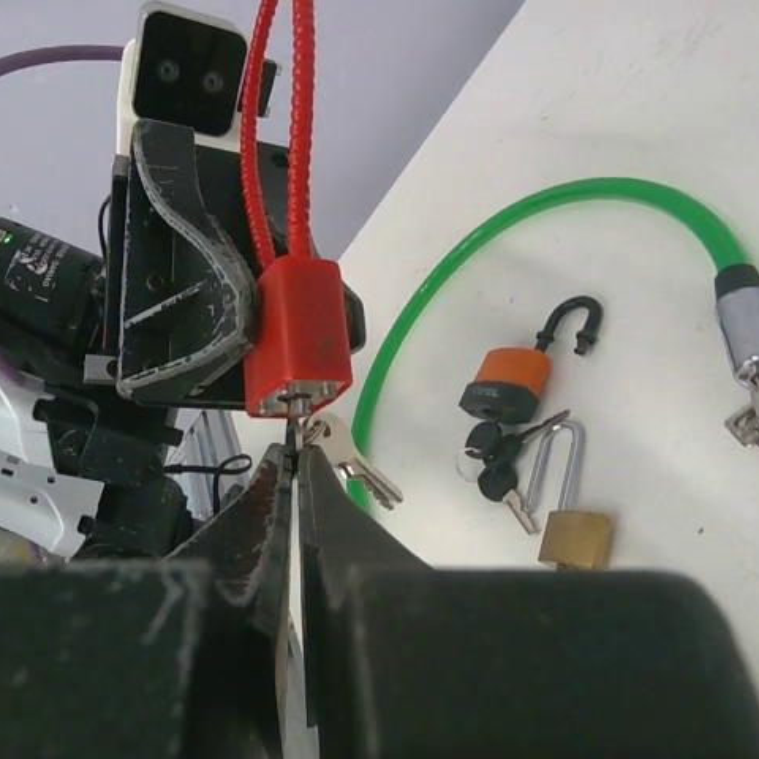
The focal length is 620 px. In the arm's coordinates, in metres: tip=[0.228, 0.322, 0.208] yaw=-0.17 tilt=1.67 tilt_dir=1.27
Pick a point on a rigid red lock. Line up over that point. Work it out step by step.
Rigid red lock: at (298, 370)
Going straight down, the gripper lands at: (704, 673)
Offset right in the picture ≈ 0.020 m, after correcting for the viewing angle (in raw pixels, the point is left of the landing spot)
Offset up in the picture ≈ 0.001 m
Picture right, in the arm's axes = (cos(yaw), sin(yaw)) = (cos(-0.17), sin(-0.17)) = (0.986, -0.169)
Picture up, in the arm's axes = (-sin(yaw), cos(yaw)) = (0.169, 0.986)
Move = offset right · picture right + offset up · picture up = 0.020 · (0.986, -0.169) + 0.001 · (0.169, 0.986) = (0.020, -0.002) m
Goal = tip + move = (0.228, 0.322) + (0.020, -0.002) = (0.248, 0.320) m
Distance to move = √(0.020² + (-0.002)²) = 0.02010 m
Lined up before moving (within 0.02 m)? 0.02010 ≥ 0.02, so no
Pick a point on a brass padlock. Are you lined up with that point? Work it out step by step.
Brass padlock: at (576, 536)
Going straight down, the gripper lands at: (704, 673)
Offset right in the picture ≈ -0.020 m
Offset up in the picture ≈ 0.065 m
Picture right, in the arm's axes = (cos(yaw), sin(yaw)) = (cos(-0.17), sin(-0.17)) = (0.986, -0.169)
Picture up, in the arm's axes = (-sin(yaw), cos(yaw)) = (0.169, 0.986)
Move = offset right · picture right + offset up · picture up = -0.020 · (0.986, -0.169) + 0.065 · (0.169, 0.986) = (-0.009, 0.067) m
Goal = tip + move = (0.228, 0.322) + (-0.009, 0.067) = (0.219, 0.389) m
Distance to move = √((-0.009)² + 0.067²) = 0.068 m
Lined up (within 0.02 m)? 0.068 ≥ 0.02, so no
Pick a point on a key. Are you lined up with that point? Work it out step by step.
Key: at (498, 481)
Going straight down, the gripper lands at: (704, 673)
Offset right in the picture ≈ -0.054 m
Offset up in the picture ≈ 0.123 m
Picture right, in the arm's axes = (cos(yaw), sin(yaw)) = (cos(-0.17), sin(-0.17)) = (0.986, -0.169)
Picture up, in the arm's axes = (-sin(yaw), cos(yaw)) = (0.169, 0.986)
Move = offset right · picture right + offset up · picture up = -0.054 · (0.986, -0.169) + 0.123 · (0.169, 0.986) = (-0.032, 0.130) m
Goal = tip + move = (0.228, 0.322) + (-0.032, 0.130) = (0.196, 0.452) m
Distance to move = √((-0.032)² + 0.130²) = 0.134 m
Lined up (within 0.02 m)? 0.134 ≥ 0.02, so no
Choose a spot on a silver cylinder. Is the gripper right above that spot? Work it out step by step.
Silver cylinder: at (755, 332)
Going straight down, the gripper lands at: (704, 673)
Offset right in the picture ≈ 0.087 m
Offset up in the picture ≈ 0.102 m
Picture right, in the arm's axes = (cos(yaw), sin(yaw)) = (cos(-0.17), sin(-0.17)) = (0.986, -0.169)
Picture up, in the arm's axes = (-sin(yaw), cos(yaw)) = (0.169, 0.986)
Move = offset right · picture right + offset up · picture up = 0.087 · (0.986, -0.169) + 0.102 · (0.169, 0.986) = (0.103, 0.086) m
Goal = tip + move = (0.228, 0.322) + (0.103, 0.086) = (0.331, 0.408) m
Distance to move = √(0.103² + 0.086²) = 0.134 m
Lined up (within 0.02 m)? 0.134 ≥ 0.02, so no
